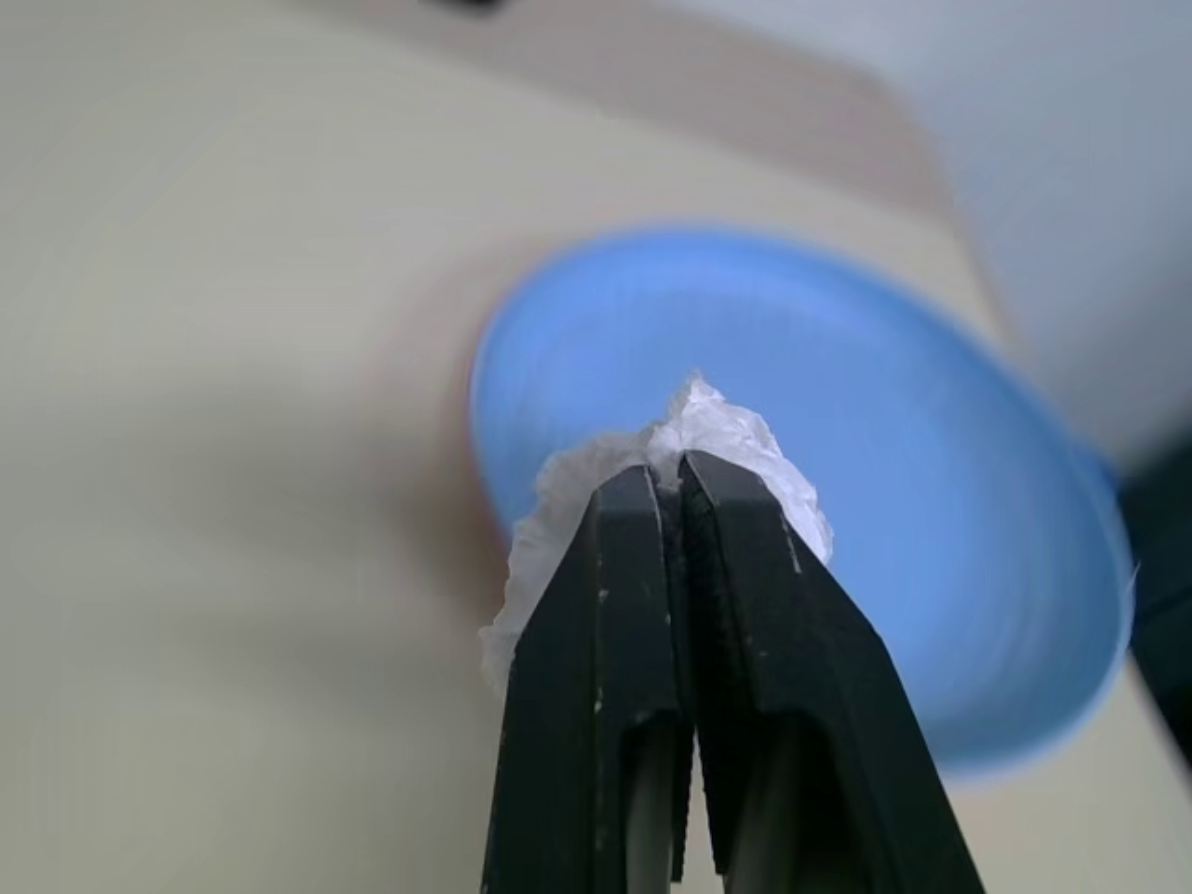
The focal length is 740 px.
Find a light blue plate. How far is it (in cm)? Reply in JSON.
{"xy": [982, 554], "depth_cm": 24.0}
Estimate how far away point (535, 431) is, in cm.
21.6
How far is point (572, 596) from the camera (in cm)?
6.9
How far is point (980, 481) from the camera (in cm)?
26.1
